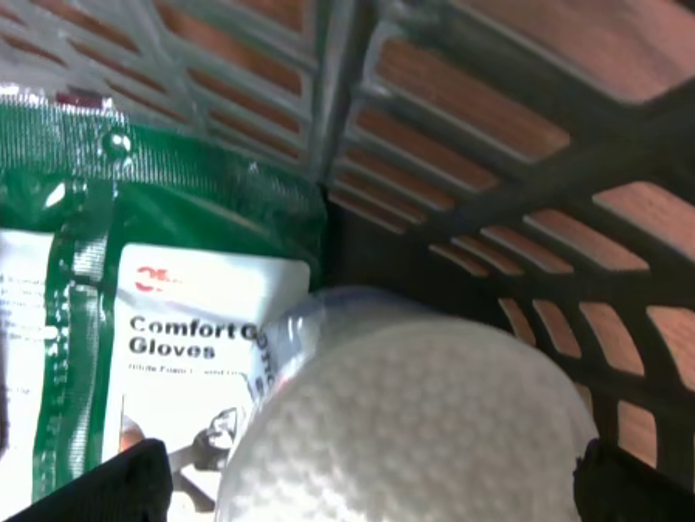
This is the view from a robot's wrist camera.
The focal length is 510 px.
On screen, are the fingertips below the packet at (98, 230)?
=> yes
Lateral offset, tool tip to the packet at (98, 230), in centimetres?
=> 8.6cm left
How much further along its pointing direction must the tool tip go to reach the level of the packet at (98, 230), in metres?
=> about 0.077m
